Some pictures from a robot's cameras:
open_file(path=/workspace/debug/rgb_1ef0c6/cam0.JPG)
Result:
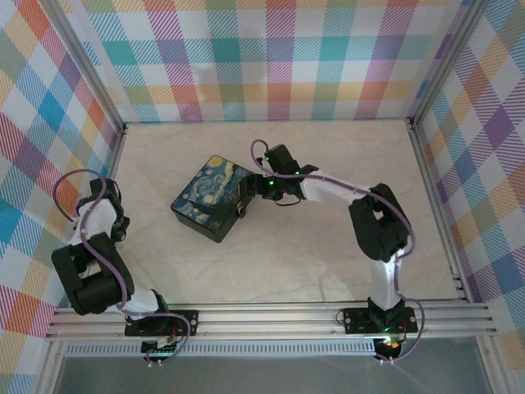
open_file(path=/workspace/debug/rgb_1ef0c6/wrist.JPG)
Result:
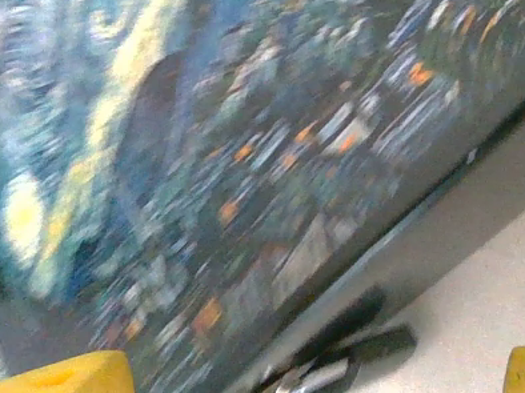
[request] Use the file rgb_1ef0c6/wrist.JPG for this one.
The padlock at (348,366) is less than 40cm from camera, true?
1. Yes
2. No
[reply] 1
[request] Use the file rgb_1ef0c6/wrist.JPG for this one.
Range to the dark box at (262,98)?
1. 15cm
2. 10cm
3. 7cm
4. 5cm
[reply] 2
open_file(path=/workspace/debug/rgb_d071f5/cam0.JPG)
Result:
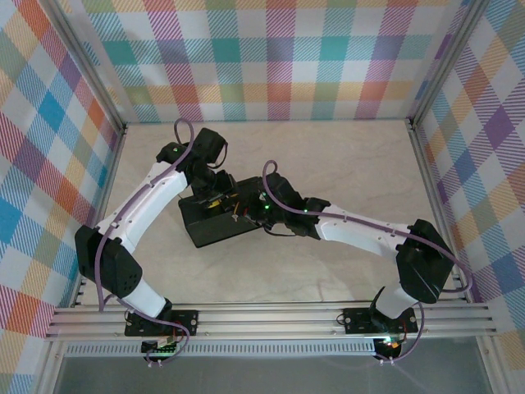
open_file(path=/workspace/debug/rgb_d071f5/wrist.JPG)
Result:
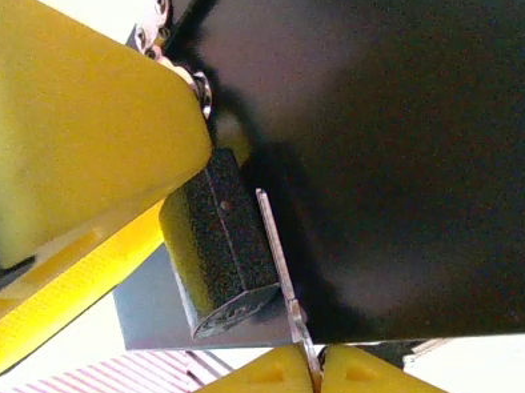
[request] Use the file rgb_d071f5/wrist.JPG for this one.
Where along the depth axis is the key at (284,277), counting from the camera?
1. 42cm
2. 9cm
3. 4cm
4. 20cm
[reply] 2
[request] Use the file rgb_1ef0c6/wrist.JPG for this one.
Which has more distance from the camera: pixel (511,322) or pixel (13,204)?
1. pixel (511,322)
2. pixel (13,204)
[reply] 2
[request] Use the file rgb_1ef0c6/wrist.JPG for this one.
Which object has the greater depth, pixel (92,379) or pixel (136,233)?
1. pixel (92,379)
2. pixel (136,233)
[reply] 2
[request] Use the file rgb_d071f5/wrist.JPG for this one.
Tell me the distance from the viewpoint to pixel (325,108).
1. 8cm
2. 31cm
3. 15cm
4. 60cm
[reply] 1
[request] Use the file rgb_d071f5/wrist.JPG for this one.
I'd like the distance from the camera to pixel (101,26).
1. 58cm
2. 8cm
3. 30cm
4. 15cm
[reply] 1
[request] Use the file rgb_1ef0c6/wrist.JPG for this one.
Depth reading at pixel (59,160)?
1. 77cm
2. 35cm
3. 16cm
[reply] 3
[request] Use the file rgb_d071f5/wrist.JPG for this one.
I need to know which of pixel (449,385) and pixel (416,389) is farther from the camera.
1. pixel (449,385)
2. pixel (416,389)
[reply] 1
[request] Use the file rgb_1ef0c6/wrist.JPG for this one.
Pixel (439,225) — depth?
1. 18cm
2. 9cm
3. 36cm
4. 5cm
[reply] 2
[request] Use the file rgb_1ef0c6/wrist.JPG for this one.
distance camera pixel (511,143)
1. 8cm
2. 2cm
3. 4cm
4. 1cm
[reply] 1
